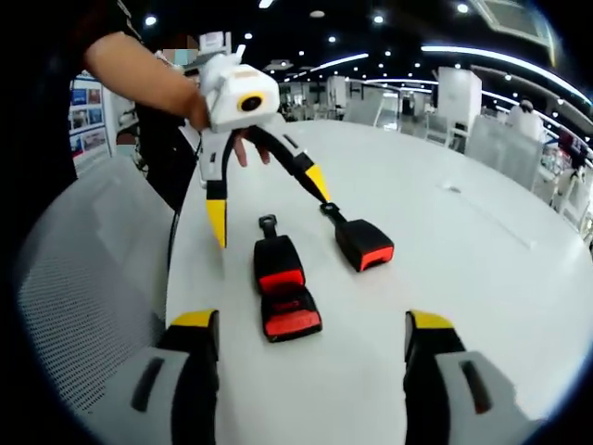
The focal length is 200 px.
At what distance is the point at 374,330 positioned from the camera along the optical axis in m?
0.16

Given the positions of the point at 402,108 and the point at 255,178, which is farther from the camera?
the point at 402,108

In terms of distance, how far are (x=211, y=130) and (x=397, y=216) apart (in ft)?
0.99

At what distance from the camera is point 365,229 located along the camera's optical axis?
234 mm

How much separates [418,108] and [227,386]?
20.052 ft

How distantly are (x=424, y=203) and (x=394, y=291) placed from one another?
0.24m

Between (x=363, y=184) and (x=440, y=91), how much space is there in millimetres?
5058

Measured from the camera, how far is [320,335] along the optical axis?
16.0 cm

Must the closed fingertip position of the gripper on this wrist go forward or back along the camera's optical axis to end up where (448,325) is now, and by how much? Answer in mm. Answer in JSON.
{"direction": "back", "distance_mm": 65}

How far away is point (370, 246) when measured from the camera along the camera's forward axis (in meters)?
0.21

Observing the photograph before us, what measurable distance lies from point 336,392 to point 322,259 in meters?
0.15

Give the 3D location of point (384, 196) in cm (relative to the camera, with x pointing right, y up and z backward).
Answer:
(16.3, 6.3, -36.3)

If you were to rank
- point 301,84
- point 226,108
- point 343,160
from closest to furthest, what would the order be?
point 226,108, point 343,160, point 301,84

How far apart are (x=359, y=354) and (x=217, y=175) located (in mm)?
221

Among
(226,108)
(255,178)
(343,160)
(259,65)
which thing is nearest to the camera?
(226,108)

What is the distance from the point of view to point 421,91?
365.1cm

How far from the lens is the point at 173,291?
20.2 cm

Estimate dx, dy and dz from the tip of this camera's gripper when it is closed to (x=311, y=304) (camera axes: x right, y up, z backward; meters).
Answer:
(0.004, -0.004, -0.033)

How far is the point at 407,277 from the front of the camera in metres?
0.20

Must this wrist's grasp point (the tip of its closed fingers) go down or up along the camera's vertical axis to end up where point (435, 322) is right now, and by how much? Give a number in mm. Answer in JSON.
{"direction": "up", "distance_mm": 19}

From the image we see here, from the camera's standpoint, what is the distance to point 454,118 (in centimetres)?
286.6

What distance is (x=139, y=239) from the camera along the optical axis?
0.735 feet

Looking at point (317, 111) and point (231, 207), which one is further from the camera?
point (317, 111)

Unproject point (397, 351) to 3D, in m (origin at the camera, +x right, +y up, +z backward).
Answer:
(0.085, -0.112, -0.136)

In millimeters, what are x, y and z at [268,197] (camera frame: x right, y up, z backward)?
(-69, 59, -381)

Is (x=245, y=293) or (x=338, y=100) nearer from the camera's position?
(x=245, y=293)

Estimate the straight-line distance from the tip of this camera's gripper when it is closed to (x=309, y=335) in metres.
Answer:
0.04
